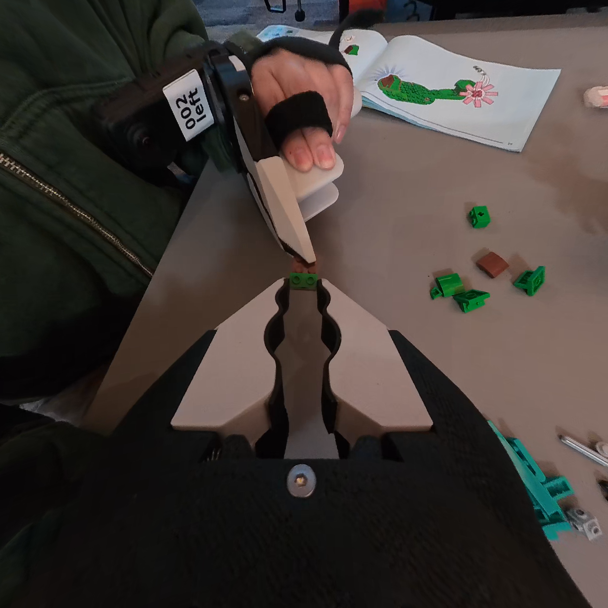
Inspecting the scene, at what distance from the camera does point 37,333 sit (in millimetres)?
205

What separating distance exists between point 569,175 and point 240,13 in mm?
2708

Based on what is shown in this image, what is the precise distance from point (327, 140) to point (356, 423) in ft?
0.525

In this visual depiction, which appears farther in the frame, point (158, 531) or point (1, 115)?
point (1, 115)

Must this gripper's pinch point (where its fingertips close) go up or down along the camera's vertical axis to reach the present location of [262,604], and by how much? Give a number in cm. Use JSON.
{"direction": "down", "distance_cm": 5.7}

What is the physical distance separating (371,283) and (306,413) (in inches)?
4.40

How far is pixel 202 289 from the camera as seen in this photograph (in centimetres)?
22.7

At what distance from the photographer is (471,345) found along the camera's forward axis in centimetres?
18.3

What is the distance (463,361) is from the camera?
0.179m

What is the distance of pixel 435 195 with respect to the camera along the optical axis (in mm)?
234

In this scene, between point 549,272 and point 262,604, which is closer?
point 262,604

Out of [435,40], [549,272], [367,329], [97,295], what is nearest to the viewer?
[367,329]

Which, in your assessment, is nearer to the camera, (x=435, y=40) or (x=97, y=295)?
(x=97, y=295)

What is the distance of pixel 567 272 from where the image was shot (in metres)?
0.193

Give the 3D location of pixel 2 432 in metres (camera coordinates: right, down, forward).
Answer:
(-0.213, 0.091, 0.181)

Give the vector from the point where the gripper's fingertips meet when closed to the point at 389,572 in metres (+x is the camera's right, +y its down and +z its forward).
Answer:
(0.014, 0.055, -0.114)

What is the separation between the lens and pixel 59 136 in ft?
0.519

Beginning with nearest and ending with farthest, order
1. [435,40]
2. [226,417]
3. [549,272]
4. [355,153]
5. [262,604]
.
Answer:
1. [262,604]
2. [226,417]
3. [549,272]
4. [355,153]
5. [435,40]

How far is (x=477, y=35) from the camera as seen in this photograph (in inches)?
12.30

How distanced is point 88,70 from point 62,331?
0.662 feet

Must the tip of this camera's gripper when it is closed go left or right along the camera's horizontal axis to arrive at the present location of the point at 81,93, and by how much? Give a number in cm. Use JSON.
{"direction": "left", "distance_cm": 15.3}

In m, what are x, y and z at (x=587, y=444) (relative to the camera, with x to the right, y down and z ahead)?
(0.170, 0.084, 0.153)

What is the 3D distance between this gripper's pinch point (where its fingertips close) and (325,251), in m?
0.082

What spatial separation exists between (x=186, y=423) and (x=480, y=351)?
0.193m

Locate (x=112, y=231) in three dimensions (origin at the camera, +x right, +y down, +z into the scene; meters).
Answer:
(-0.151, -0.057, 0.201)

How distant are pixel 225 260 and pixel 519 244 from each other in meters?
0.248

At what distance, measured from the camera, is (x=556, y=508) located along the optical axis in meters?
0.136
